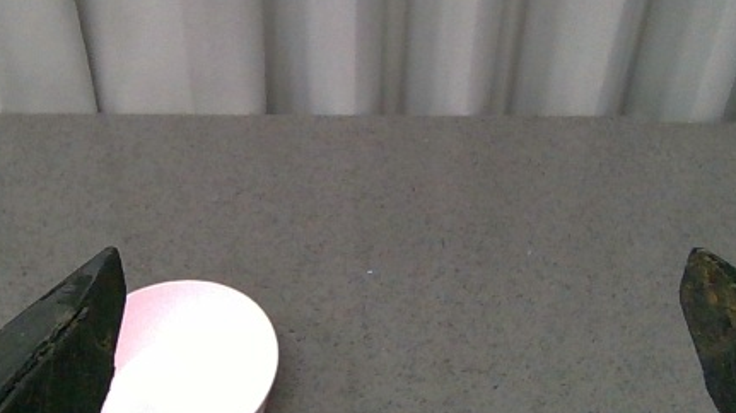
To line the hand up with the bowl at (188, 381), how far left or right, and how far up or down?
100mm left and 292mm down

How far must the end effector move forward until its tips are level with the bowl at (188, 381)?
209mm

